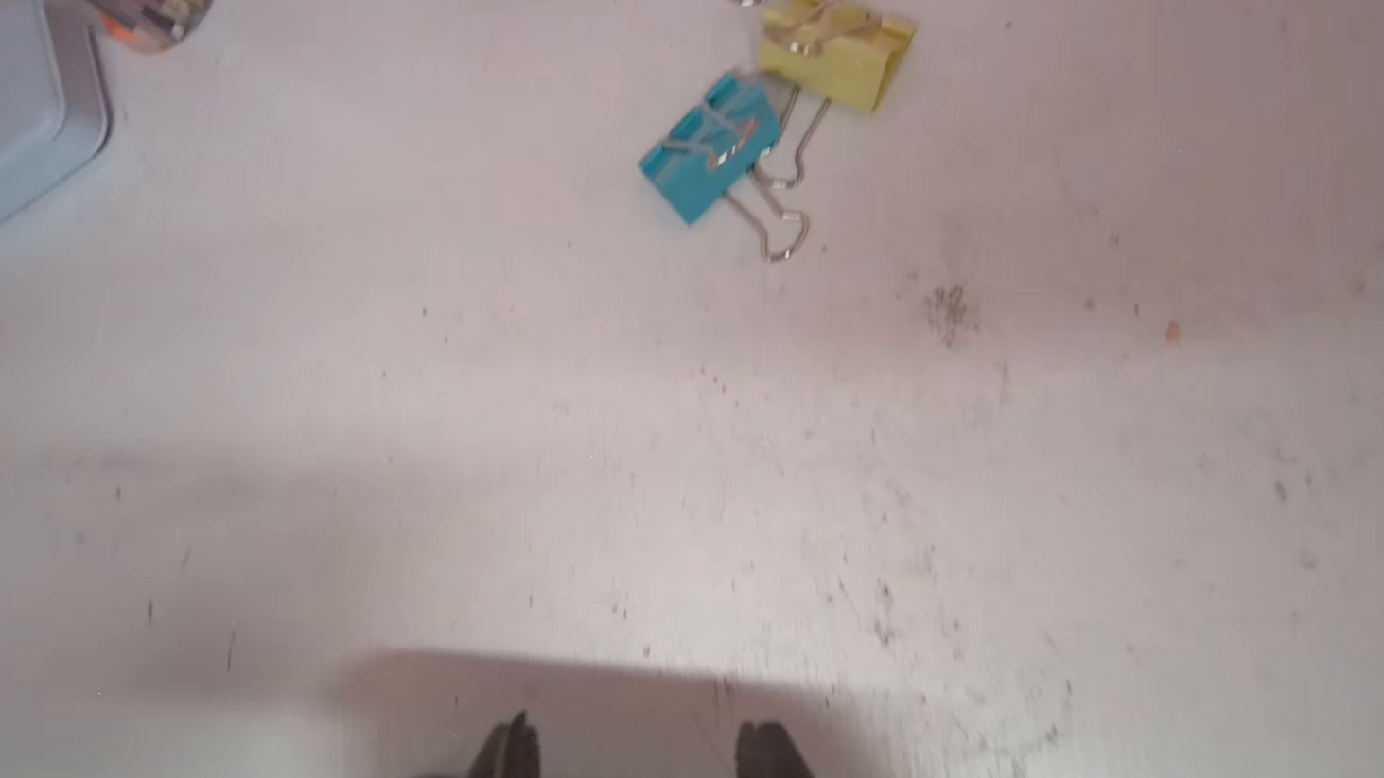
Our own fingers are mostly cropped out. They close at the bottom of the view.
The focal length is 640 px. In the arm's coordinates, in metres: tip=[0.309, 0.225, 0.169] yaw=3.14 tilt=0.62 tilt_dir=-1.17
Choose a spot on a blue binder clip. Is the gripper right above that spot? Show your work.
Blue binder clip: pixel (721, 137)
Going straight down, the gripper lands at: (764, 584)
Error right in the image ≈ -0.013 m
Error up in the image ≈ 0.163 m
Image right, in the arm's axes = (cos(yaw), sin(yaw)) = (cos(3.14), sin(3.14)) = (-1.000, 0.002)
Image up, in the arm's axes = (-sin(yaw), cos(yaw)) = (-0.002, -1.000)
Move = error right · image right + error up · image up = -0.013 · (-1.000, 0.002) + 0.163 · (-0.002, -1.000) = (0.013, -0.163) m
Target = tip + move = (0.309, 0.225) + (0.013, -0.163) = (0.322, 0.062) m
Length of the move = √(0.013² + (-0.163)²) = 0.164 m
Lined up (within 0.02 m)? 0.164 ≥ 0.02, so no
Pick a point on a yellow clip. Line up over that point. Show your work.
Yellow clip: pixel (834, 47)
Going straight down, the gripper lands at: (764, 584)
Error right in the image ≈ 0.030 m
Error up in the image ≈ 0.184 m
Image right, in the arm's axes = (cos(yaw), sin(yaw)) = (cos(3.14), sin(3.14)) = (-1.000, 0.002)
Image up, in the arm's axes = (-sin(yaw), cos(yaw)) = (-0.002, -1.000)
Move = error right · image right + error up · image up = 0.030 · (-1.000, 0.002) + 0.184 · (-0.002, -1.000) = (-0.030, -0.184) m
Target = tip + move = (0.309, 0.225) + (-0.030, -0.184) = (0.279, 0.041) m
Length of the move = √((-0.030)² + (-0.184)²) = 0.186 m
Lined up to begin with (within 0.02 m)? 0.186 ≥ 0.02, so no
